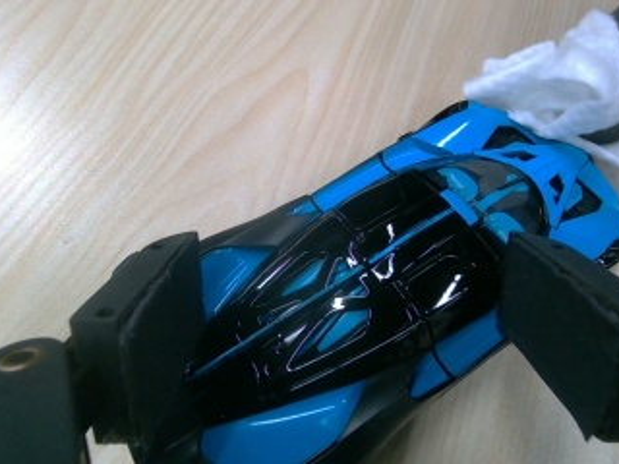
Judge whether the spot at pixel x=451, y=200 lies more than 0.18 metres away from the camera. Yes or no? No
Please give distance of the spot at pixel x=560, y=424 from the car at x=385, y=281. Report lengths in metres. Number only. 0.067
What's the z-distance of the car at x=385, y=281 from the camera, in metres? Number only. 0.098
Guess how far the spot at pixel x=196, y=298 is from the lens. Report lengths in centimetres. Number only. 8.7
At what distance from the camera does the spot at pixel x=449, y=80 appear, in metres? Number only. 0.177
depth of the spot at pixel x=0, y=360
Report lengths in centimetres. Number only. 6.0
